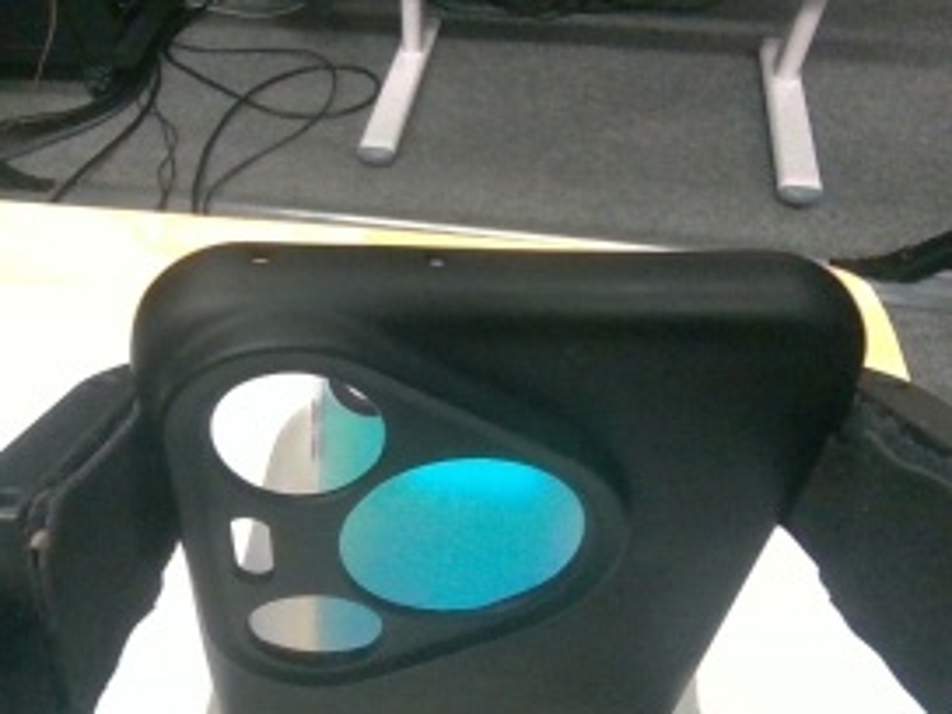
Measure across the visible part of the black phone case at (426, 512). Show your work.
Real size: about 6.8 cm
Endpoints: (180, 512), (782, 512)
Size in pixels = 782 - 180 = 602 px
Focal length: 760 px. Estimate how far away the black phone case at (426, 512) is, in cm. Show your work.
Depth = focal length * real size / size in pixels = 760 * 6.8 / 602 = 8.6 cm
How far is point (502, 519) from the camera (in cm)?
8.6
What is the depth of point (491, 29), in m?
1.699
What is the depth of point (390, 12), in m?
1.756
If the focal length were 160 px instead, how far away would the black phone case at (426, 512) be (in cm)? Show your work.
Depth = focal length * real size / size in pixels = 160 * 6.8 / 602 = 1.8 cm
